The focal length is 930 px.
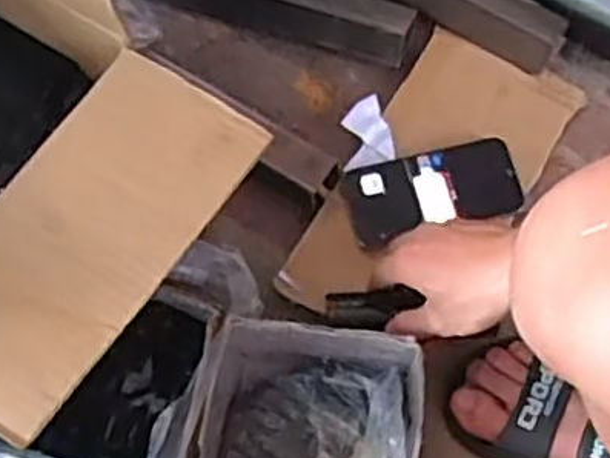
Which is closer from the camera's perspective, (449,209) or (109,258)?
(109,258)

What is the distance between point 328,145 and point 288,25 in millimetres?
112

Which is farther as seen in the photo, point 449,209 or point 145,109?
point 449,209

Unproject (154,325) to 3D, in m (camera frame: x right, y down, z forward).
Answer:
(-0.119, 0.076, 0.738)

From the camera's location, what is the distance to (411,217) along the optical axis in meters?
0.76

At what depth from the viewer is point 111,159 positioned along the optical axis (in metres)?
0.64

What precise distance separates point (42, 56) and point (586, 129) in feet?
1.53

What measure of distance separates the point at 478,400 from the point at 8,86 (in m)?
0.47

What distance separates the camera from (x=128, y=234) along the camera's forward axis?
0.61 metres

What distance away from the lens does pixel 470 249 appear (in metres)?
0.62

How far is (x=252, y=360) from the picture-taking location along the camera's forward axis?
2.426 ft

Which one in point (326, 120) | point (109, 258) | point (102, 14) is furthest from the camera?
point (326, 120)

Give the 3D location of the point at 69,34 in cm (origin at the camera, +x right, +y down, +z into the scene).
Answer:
(-18.7, -15.4, 76.0)

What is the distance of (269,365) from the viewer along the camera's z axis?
73.2 centimetres

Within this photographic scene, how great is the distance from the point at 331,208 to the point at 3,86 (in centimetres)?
29.6

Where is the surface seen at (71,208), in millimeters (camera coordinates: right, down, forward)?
(-155, -13, 626)

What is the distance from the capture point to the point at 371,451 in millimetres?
683

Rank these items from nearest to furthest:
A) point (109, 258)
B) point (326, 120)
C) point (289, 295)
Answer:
point (109, 258)
point (289, 295)
point (326, 120)

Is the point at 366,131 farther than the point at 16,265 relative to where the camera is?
Yes

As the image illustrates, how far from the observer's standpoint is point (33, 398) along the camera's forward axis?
1.879 ft

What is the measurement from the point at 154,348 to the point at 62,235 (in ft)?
0.49

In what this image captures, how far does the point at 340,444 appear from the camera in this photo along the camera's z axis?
70.0 centimetres

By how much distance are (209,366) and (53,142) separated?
0.19 m
